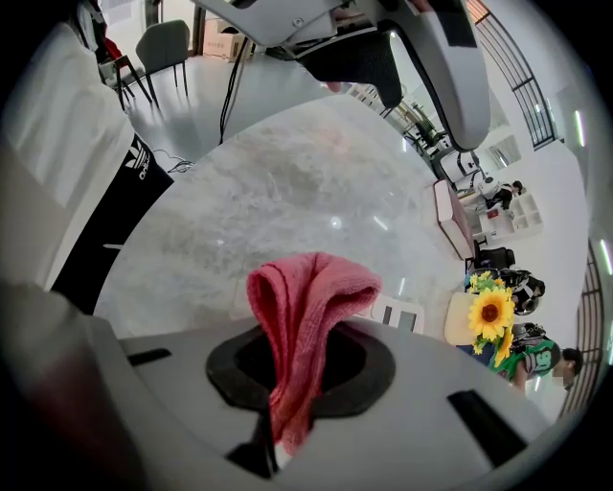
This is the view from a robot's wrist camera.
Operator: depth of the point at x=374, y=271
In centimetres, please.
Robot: I'd estimate 17.4 cm.
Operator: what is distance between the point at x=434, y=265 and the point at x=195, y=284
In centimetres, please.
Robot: About 39.4 cm.
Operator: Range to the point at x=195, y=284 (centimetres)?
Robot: The depth is 10.2 cm.
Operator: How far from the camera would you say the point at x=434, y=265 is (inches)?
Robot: Looks like 9.7 in.
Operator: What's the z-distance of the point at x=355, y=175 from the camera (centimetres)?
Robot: Approximately 20.4 cm.
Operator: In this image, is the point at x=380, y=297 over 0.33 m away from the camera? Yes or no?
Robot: no
